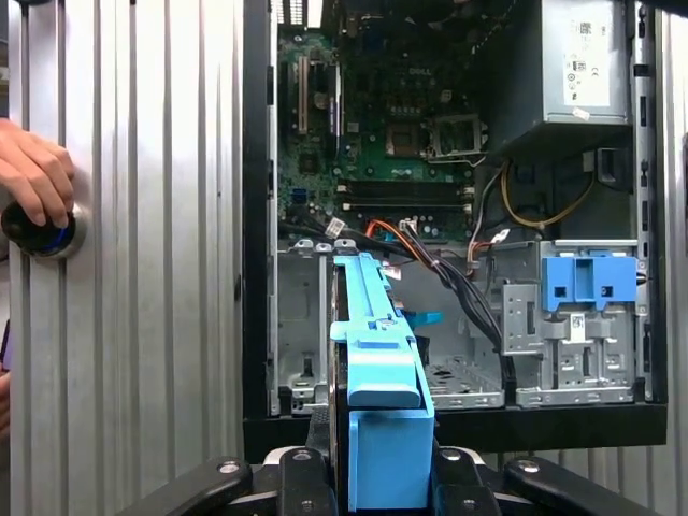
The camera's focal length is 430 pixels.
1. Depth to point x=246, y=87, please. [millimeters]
approximately 333 mm
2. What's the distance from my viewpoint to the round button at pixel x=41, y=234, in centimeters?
approximately 44.8 cm
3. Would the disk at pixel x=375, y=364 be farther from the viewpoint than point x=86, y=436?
no
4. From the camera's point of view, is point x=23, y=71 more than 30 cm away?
yes
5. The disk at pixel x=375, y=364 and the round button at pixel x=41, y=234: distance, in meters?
approximately 0.475 m
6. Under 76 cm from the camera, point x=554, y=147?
yes
